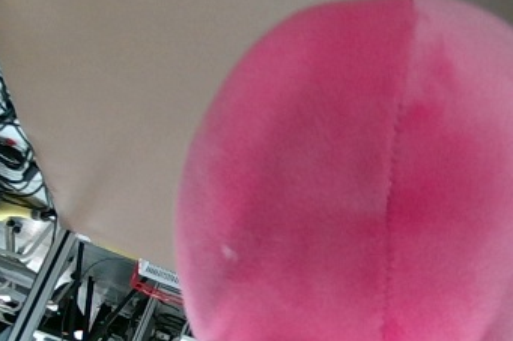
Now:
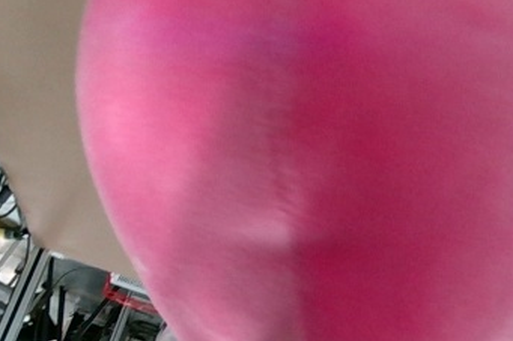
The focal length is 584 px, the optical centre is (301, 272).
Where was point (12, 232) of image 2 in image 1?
[39, 212]
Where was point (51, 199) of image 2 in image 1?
[79, 176]
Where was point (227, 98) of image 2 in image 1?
out of view
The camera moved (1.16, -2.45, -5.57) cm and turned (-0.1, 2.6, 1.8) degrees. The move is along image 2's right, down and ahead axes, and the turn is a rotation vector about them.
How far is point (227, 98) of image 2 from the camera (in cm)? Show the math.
In image 1: out of view, so can't triangulate
Depth ≈ 13.1 cm
